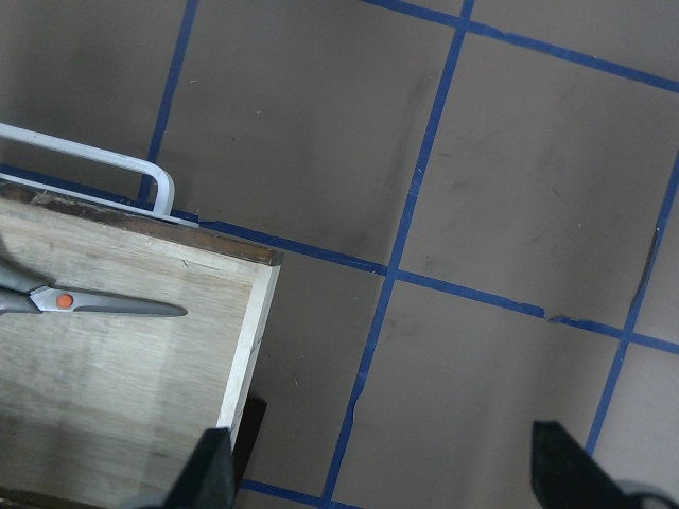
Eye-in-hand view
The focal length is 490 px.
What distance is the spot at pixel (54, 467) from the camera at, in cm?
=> 34.1 centimetres.
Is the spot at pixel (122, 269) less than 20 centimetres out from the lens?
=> no
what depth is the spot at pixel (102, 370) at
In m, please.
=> Looks like 0.342 metres.
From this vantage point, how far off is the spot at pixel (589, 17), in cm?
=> The spot at pixel (589, 17) sits about 44.8 centimetres away.
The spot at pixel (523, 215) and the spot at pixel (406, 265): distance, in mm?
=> 119 millimetres or so.
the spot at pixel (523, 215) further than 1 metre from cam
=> no
